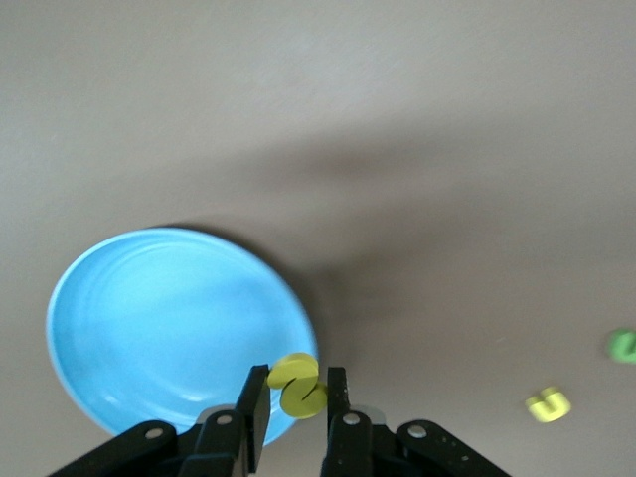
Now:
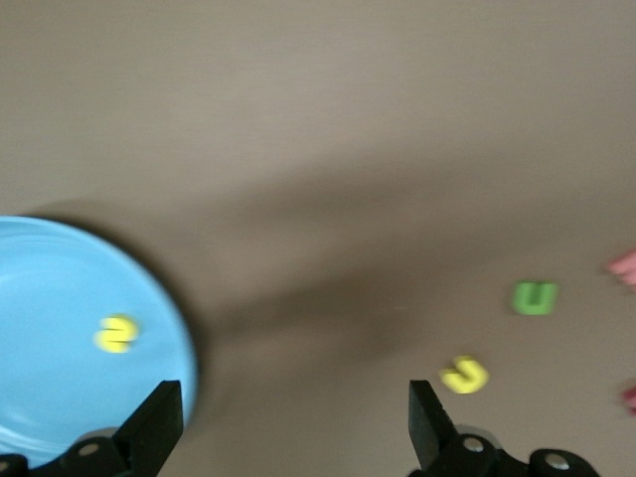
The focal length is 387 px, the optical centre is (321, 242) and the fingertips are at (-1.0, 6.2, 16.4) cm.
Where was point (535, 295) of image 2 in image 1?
[633, 344]
